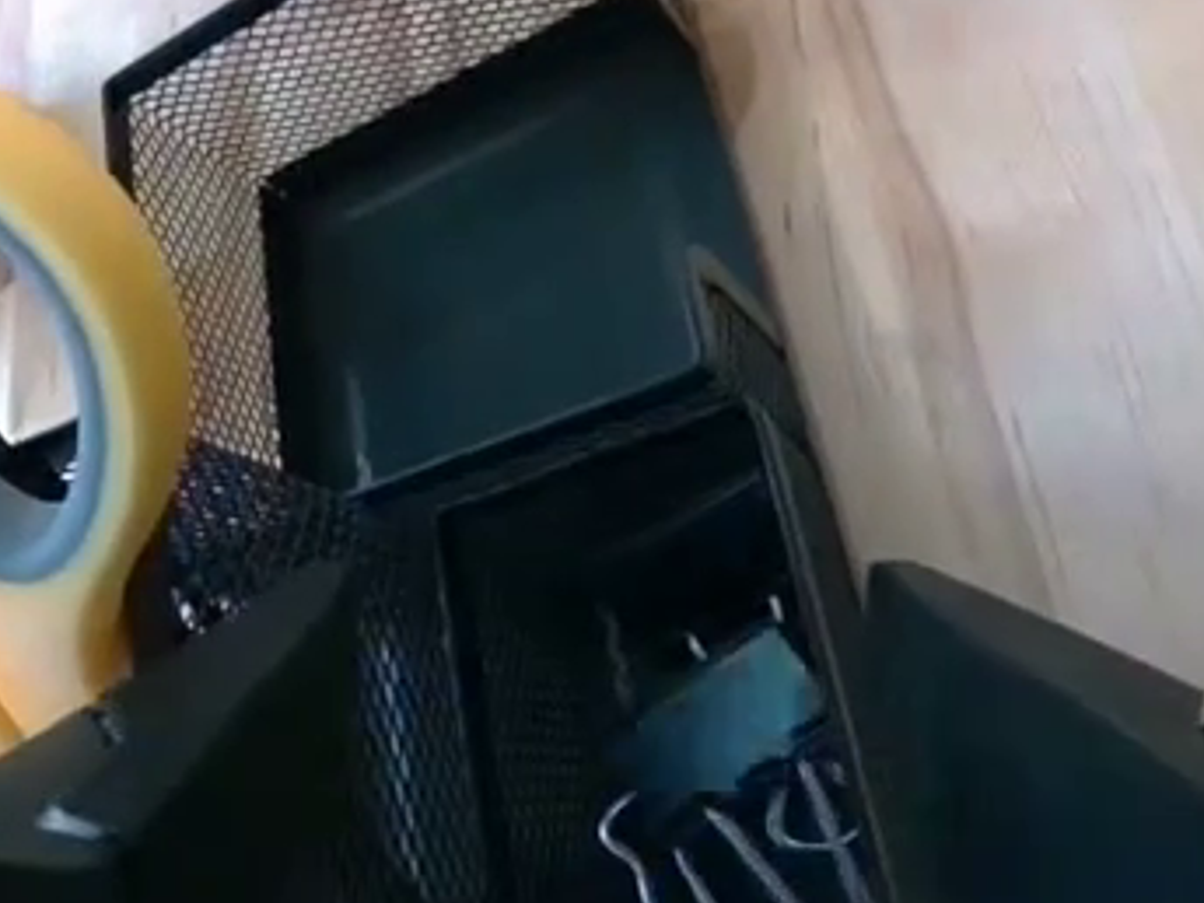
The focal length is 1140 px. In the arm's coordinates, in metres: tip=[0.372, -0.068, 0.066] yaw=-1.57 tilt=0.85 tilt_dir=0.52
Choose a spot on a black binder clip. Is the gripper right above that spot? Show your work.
Black binder clip: pixel (719, 799)
Where the gripper would land: (852, 703)
Error right in the image ≈ -0.021 m
Error up in the image ≈ -0.014 m
Image right, in the arm's axes = (cos(yaw), sin(yaw)) = (cos(-1.57), sin(-1.57)) = (0.001, -1.000)
Image up, in the arm's axes = (-sin(yaw), cos(yaw)) = (1.000, 0.001)
Move = error right × image right + error up × image up = -0.021 × (0.001, -1.000) + (-0.014) × (1.000, 0.001) = (-0.014, 0.021) m
Goal = tip + move = (0.372, -0.068) + (-0.014, 0.021) = (0.358, -0.047) m
Length of the move = √((-0.014)² + 0.021²) = 0.025 m
Lined up (within 0.02 m)? 0.025 ≥ 0.02, so no
